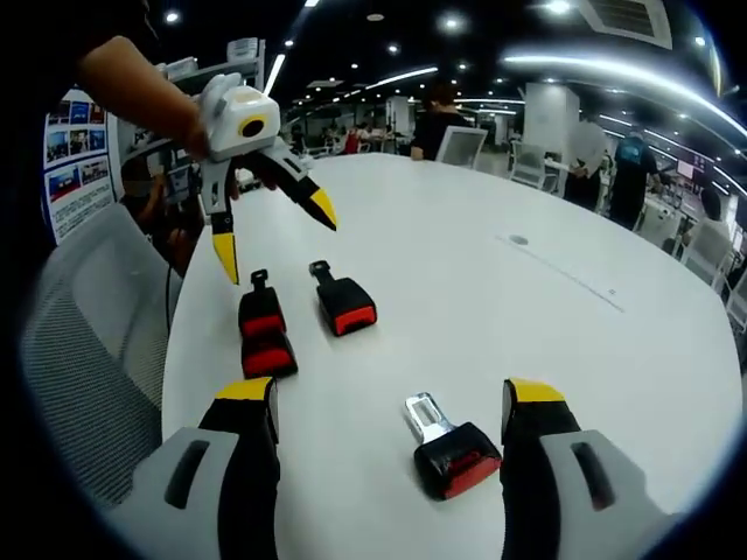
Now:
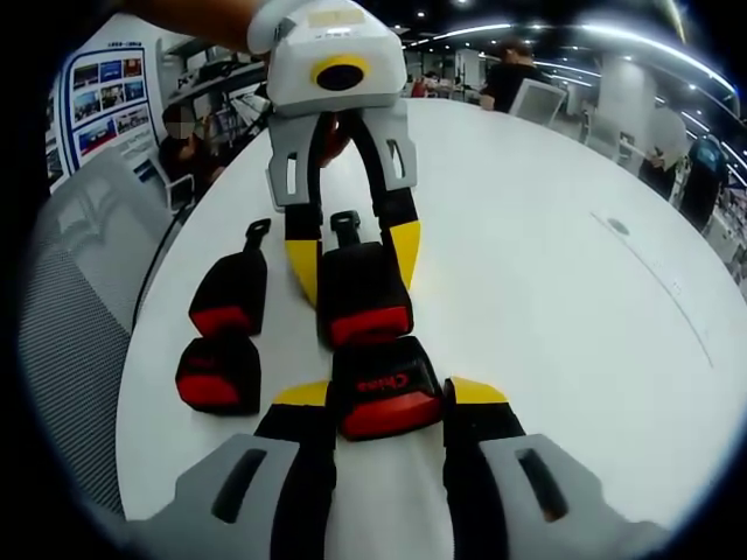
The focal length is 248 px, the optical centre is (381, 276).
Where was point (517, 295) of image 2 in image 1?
[434, 295]
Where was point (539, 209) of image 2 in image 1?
[451, 242]
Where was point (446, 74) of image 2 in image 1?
[377, 123]
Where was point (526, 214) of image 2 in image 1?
[441, 247]
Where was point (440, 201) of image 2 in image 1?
[380, 248]
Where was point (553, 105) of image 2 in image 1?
[476, 144]
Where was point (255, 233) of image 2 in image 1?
[257, 281]
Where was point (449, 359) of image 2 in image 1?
[398, 329]
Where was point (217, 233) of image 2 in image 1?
[222, 283]
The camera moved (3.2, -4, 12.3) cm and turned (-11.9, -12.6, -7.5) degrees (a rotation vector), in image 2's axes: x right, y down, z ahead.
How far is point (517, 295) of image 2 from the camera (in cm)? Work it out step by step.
Match in image 1: (434, 295)
Lens distortion: too large to triangulate
Estimated depth ≈ 16.6 cm
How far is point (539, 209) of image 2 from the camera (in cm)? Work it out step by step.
Match in image 1: (451, 242)
Lens distortion: too large to triangulate
Estimated depth ≈ 26.0 cm
